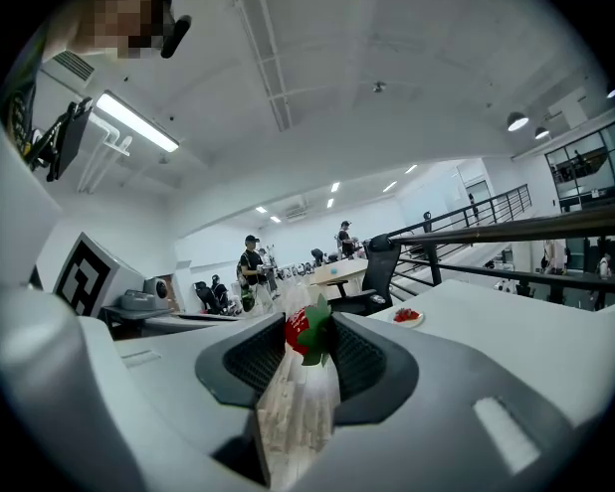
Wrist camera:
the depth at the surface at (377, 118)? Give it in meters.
2.19
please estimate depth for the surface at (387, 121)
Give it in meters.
2.18
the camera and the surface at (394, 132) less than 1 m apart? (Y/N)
N
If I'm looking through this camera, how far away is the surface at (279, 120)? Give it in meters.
2.05
